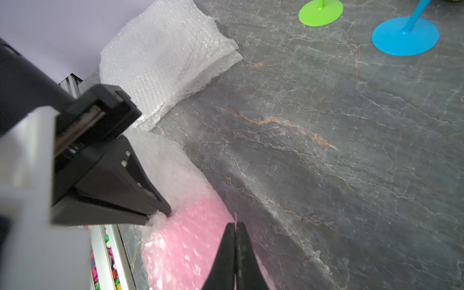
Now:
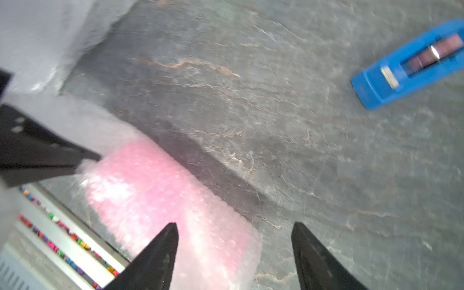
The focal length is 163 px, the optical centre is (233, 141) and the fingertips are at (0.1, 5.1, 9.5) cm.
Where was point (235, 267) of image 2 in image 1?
out of view
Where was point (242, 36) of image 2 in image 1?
[345, 104]
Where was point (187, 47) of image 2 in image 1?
[276, 107]
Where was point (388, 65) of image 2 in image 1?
out of view
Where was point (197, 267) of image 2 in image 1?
out of view
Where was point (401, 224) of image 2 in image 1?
out of view
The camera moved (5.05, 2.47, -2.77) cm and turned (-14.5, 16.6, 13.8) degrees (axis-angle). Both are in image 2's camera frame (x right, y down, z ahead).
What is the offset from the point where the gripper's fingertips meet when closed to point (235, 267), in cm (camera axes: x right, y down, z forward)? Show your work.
Same point in image 1: out of view, so can't triangulate
Estimated depth ≈ 14.9 cm
Right of the camera ≈ 0.2 cm
Down from the camera ≈ 10.8 cm
From the fingertips = (right, down, depth) - fingertips = (0.2, 10.8, 14.9) - (0.1, 5.1, 9.5) = (0.1, 5.7, 5.4) cm
Is that point where the fingertips would close? no
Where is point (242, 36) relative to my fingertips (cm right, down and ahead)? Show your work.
Same point in image 1: (345, 104)
Lens distortion: small
With the camera's turn undone = (345, 104) rotated by (14.5, -16.6, -13.8) degrees = (278, 45)
Disparity in x = 278 - 242 = 36 px
Pixels from centre = 278 - 233 = 45 px
Depth = (focal length · move right - pixels from centre · move ahead) / disparity = (163 · 5.05 - 45 · (-2.77)) / 36 = (823.15 - (-124.65)) / 36 = 947.8 / 36 = 26.3 cm
Right of the camera ≈ 1.6 cm
Down from the camera ≈ -15.8 cm
From the fingertips = (right, down, depth) - fingertips = (1.6, -15.8, 26.3) - (0.1, 5.1, 9.5) = (1.5, -20.9, 16.8) cm
Is that point where the fingertips would close? no
